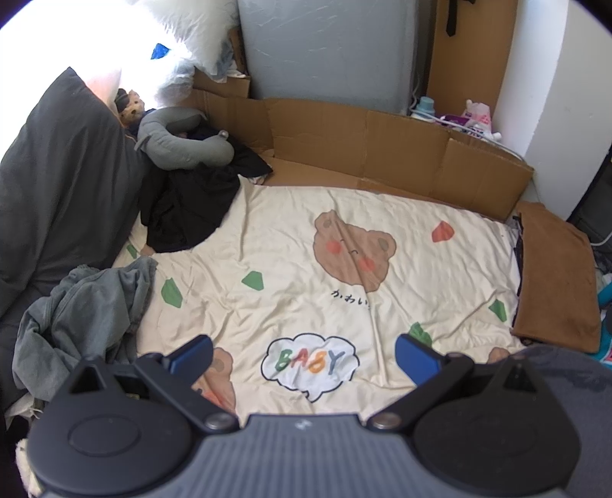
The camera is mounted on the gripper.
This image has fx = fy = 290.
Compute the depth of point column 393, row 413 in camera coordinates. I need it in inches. It's about 2.6 in away.
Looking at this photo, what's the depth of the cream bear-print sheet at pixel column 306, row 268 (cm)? Roughly 63.3 cm.
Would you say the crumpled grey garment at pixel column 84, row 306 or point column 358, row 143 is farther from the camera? Point column 358, row 143, I'd say.
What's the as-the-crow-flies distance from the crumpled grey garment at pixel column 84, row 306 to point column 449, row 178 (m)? Close to 0.952 m.
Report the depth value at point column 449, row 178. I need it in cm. I'd estimate 67.5 cm.
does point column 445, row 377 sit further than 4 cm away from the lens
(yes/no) Yes.
